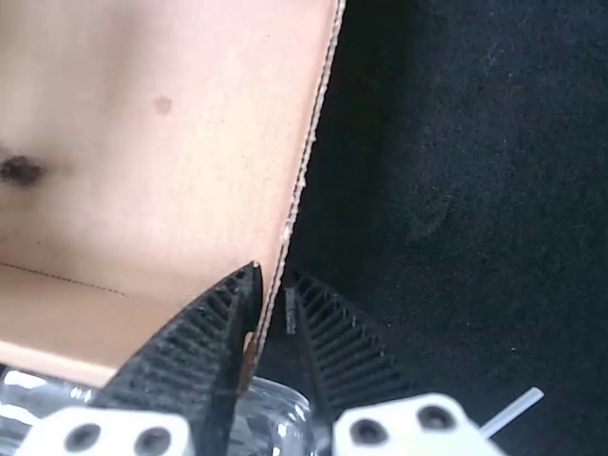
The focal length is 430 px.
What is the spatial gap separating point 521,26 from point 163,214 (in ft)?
0.448

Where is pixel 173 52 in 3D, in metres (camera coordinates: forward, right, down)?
(0.143, -0.041, -0.056)

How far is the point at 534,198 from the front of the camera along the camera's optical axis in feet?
0.487

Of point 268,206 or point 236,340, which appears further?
point 268,206

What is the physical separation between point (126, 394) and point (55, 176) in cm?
9.5

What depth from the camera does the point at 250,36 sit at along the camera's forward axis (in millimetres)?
140

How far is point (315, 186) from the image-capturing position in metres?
0.151

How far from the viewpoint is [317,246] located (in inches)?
5.98

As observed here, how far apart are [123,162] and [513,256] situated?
0.451 ft

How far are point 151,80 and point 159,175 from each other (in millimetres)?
31

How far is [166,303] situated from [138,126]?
0.060m

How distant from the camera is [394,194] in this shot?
0.150 m

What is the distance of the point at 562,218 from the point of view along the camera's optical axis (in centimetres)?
14.9

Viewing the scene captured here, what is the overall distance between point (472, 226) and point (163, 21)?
0.408ft

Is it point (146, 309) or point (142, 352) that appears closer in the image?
point (142, 352)

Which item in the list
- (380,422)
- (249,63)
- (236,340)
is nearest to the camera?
(380,422)

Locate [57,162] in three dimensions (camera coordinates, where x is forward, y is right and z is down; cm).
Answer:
(14.7, -8.2, -2.0)

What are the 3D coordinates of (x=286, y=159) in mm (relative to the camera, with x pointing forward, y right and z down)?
(142, -4, -21)

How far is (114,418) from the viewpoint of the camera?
76mm

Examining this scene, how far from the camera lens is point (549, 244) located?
0.489 feet

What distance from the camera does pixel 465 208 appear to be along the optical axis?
15.0 centimetres

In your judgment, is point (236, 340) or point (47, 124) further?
point (47, 124)

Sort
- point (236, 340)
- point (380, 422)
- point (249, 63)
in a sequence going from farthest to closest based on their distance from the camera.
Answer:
point (249, 63), point (236, 340), point (380, 422)
